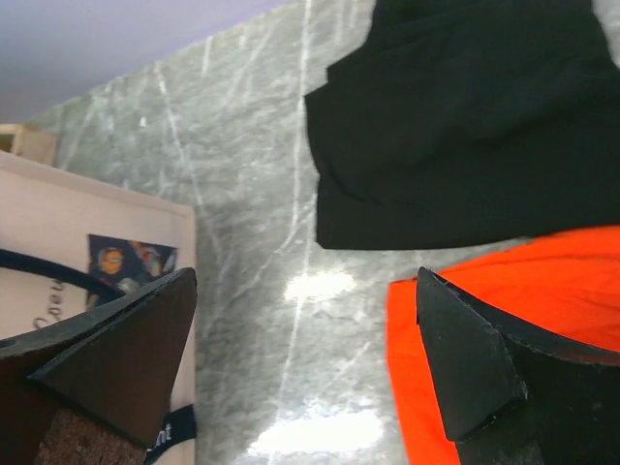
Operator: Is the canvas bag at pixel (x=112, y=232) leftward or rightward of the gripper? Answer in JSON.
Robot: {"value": "left"}
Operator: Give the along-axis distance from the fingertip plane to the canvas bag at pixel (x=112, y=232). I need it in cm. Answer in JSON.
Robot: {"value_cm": 14.6}
